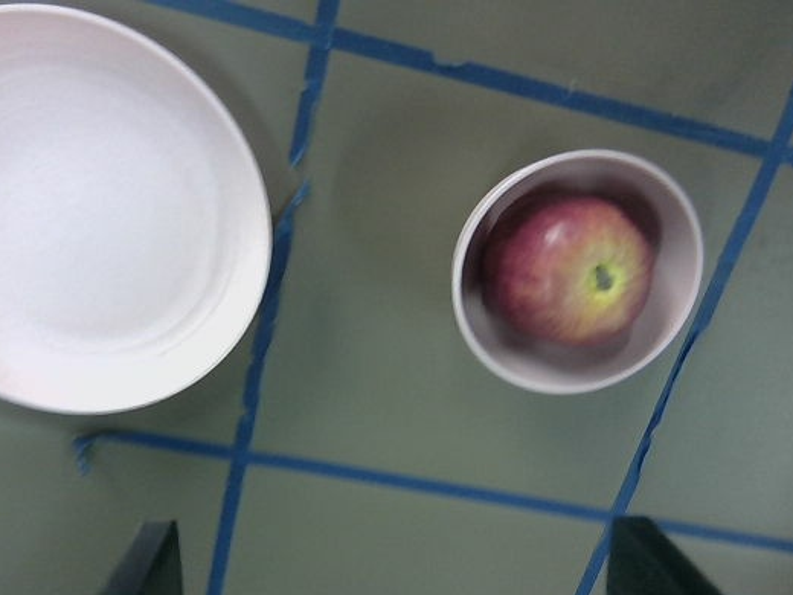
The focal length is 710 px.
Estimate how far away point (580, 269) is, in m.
0.32
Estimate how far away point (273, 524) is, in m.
0.44
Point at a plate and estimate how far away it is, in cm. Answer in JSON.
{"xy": [58, 209], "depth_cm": 35.9}
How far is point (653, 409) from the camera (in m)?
0.43
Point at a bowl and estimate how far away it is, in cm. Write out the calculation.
Location: (543, 366)
Edges: (453, 271), (702, 271)
Span in pixels = 702 − 453 = 249 px
Real span ≈ 12.1 cm
Distance from the camera = focal length × real span ÷ span in pixels = 710 × 12.1 ÷ 249 = 34.5 cm
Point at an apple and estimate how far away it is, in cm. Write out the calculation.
Location: (569, 260)
Edges: (487, 251), (650, 284)
Span in pixels = √((650 − 487)² + (284 − 251)²) = 166 px
Real span ≈ 7.6 cm
Distance from the camera = focal length × real span ÷ span in pixels = 710 × 7.6 ÷ 166 = 32.5 cm
